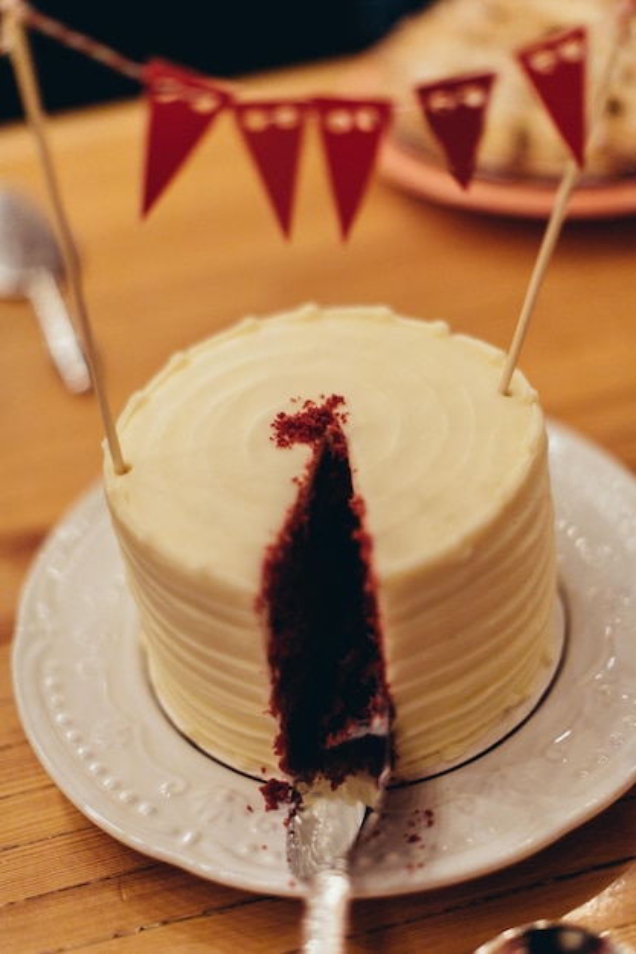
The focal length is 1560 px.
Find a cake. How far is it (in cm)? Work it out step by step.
Location: (337, 543)
Opposite edges: (301, 310), (369, 767)
Span in the image = √((369 − 301)² + (767 − 310)²) = 462 px
Actual span ≈ 15.8 cm
Depth = focal length × actual span / span in the image = 1560 × 15.8 / 462 = 53.4 cm
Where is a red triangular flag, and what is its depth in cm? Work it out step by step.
Location: (176, 121)
Opposite edges: (145, 214), (189, 72)
Span in the image = √((189 − 145)² + (214 − 72)²) = 149 px
Actual span ≈ 5.1 cm
Depth = focal length × actual span / span in the image = 1560 × 5.1 / 149 = 53.4 cm
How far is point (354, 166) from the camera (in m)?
0.560
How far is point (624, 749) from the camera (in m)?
0.522
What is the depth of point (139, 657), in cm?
59.4
